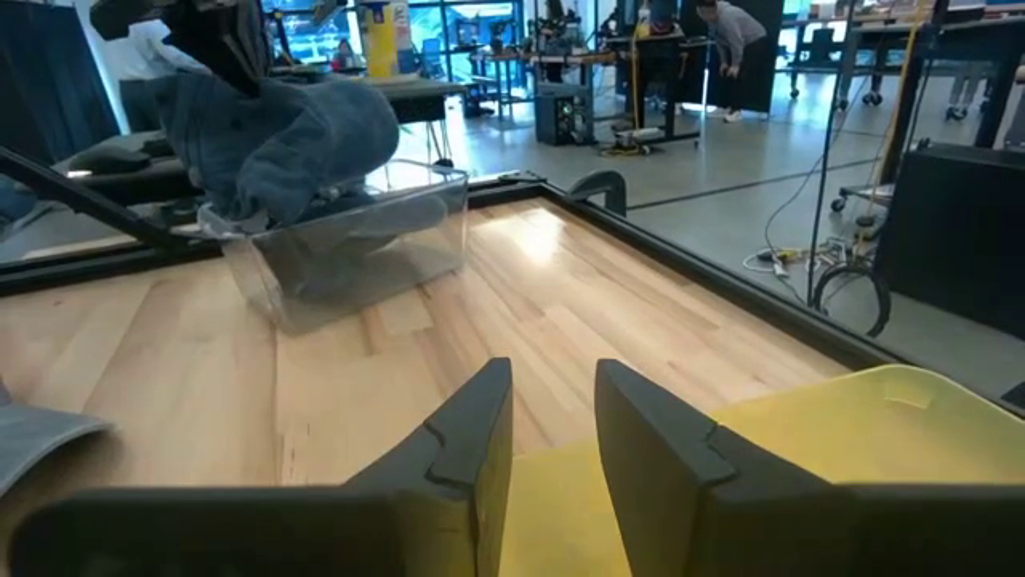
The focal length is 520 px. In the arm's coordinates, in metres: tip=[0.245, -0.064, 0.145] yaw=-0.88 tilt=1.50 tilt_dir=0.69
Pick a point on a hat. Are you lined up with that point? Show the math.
Hat: at (282, 137)
Spot straight below the gripper: below the picture
Gap right in the picture ≈ -0.201 m
Gap up in the picture ≈ 0.355 m
Picture right, in the arm's axes = (cos(yaw), sin(yaw)) = (cos(-0.88), sin(-0.88)) = (0.637, -0.771)
Picture up, in the arm's axes = (-sin(yaw), cos(yaw)) = (0.771, 0.637)
Move = gap right × picture right + gap up × picture up = -0.201 × (0.637, -0.771) + 0.355 × (0.771, 0.637) = (0.146, 0.381) m
New position = tip + move = (0.245, -0.064) + (0.146, 0.381) = (0.391, 0.317) m
Length of the move = √(0.146² + 0.381²) = 0.408 m
Lined up (within 0.02 m)? 0.408 ≥ 0.02, so no
